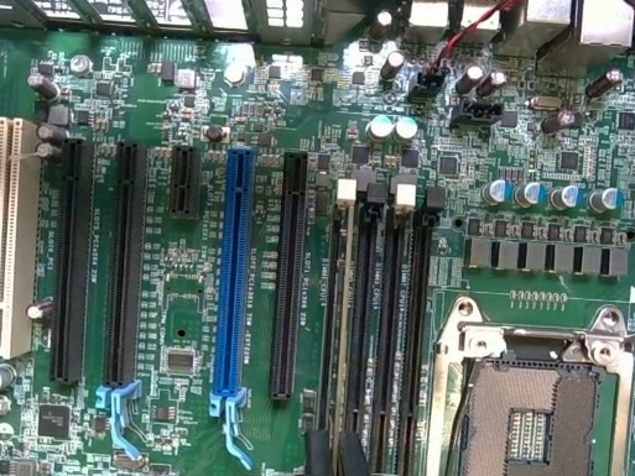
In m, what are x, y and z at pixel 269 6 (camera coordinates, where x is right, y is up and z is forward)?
(-0.016, 0.076, 0.163)

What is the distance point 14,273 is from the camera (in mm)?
169

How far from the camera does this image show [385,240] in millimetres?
187

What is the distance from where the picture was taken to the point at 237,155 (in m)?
0.180

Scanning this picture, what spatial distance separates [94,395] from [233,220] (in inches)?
3.43

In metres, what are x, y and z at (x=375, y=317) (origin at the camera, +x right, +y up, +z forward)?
(0.022, -0.030, 0.187)

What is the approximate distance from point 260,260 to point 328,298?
0.098 ft

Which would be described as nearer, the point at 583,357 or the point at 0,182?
the point at 0,182

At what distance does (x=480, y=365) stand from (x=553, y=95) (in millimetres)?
108

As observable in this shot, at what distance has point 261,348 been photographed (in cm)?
18.5

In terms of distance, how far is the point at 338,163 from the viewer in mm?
189

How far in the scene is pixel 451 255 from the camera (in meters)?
0.189

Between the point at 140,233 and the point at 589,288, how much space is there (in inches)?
6.87

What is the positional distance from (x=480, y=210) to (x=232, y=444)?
127 millimetres

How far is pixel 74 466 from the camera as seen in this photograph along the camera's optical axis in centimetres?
18.0

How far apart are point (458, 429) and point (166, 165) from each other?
15.2 cm

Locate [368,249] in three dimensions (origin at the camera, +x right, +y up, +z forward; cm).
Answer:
(1.9, -0.4, 18.6)

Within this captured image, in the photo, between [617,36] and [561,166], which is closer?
[617,36]

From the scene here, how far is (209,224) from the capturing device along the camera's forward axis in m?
0.186

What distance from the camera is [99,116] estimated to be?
186 mm
